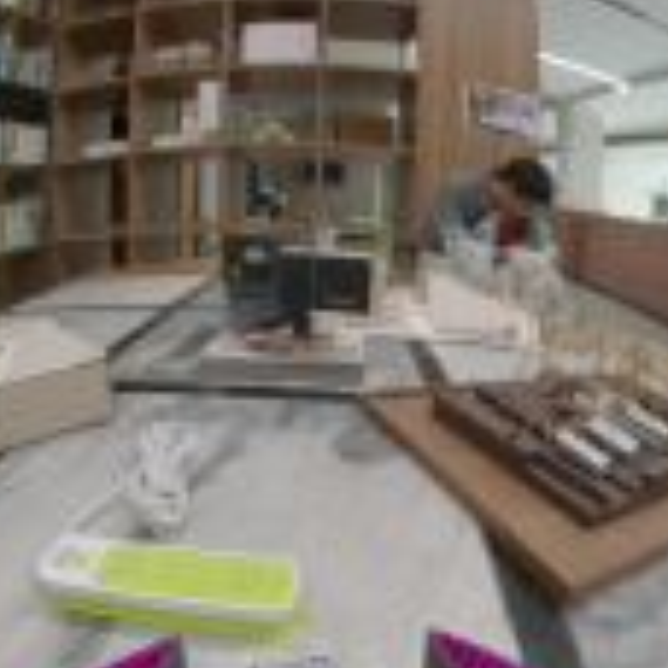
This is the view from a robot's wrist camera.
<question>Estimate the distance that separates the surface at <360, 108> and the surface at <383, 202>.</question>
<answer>Around 2.77 metres, point to point.</answer>
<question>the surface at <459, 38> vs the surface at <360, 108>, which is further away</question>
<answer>The surface at <360, 108> lies farther out.</answer>
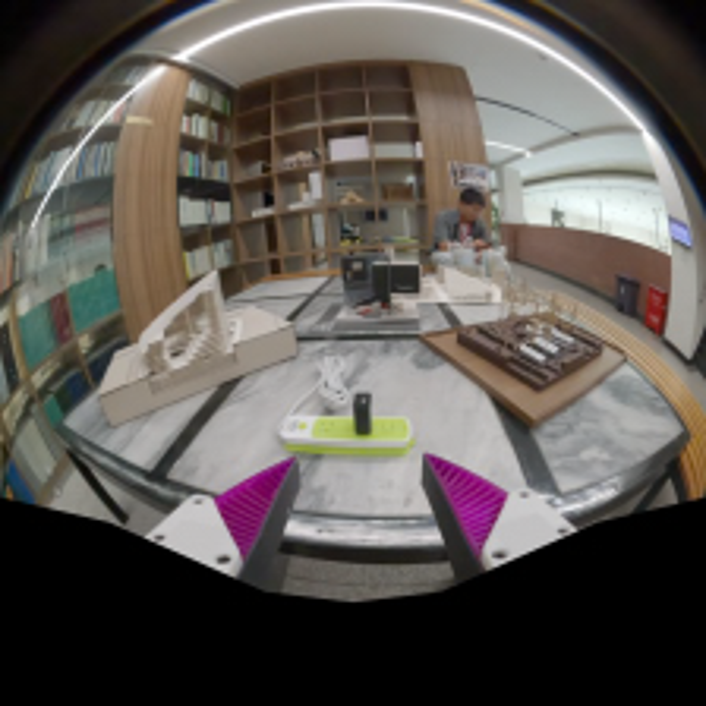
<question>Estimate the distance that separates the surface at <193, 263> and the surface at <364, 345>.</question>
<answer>Around 2.20 metres, point to point.</answer>
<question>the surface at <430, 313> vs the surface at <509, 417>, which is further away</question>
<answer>The surface at <430, 313> lies farther out.</answer>
